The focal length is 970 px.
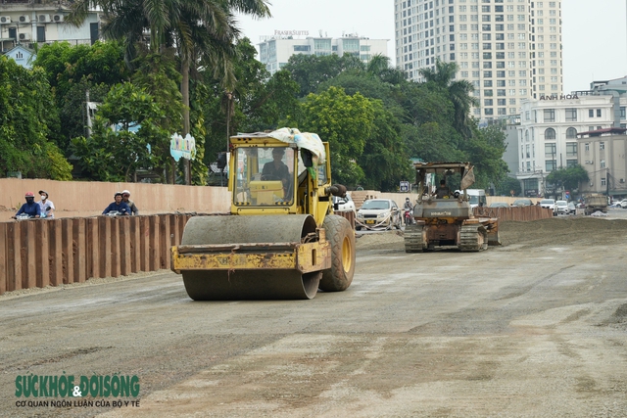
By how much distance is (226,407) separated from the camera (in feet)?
24.5

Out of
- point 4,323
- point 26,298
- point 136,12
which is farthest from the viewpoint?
point 136,12

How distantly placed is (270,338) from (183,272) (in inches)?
175

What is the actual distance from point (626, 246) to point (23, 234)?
20174mm

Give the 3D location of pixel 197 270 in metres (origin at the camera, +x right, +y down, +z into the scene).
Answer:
(-1.81, 0.96, 15.16)

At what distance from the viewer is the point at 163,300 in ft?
52.6

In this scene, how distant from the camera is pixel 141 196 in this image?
37.9m

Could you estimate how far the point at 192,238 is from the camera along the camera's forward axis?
15.4m

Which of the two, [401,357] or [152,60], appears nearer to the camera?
[401,357]

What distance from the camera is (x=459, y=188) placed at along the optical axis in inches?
1194

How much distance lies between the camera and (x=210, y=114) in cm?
6569

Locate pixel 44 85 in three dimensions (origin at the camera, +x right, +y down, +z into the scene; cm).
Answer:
(-1260, -578, 4559)

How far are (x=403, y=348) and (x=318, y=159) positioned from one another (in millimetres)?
6629

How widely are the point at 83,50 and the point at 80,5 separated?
1661 centimetres

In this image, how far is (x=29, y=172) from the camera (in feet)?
138

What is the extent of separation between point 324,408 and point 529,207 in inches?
2586

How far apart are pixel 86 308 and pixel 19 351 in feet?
14.5

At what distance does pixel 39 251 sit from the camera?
19.0 m

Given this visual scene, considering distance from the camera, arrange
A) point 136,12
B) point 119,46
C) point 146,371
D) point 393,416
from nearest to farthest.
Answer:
point 393,416
point 146,371
point 136,12
point 119,46

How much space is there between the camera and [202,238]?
1538 centimetres

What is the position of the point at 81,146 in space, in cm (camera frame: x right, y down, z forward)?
(-1053, -285, 4422)

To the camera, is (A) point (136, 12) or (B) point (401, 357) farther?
(A) point (136, 12)
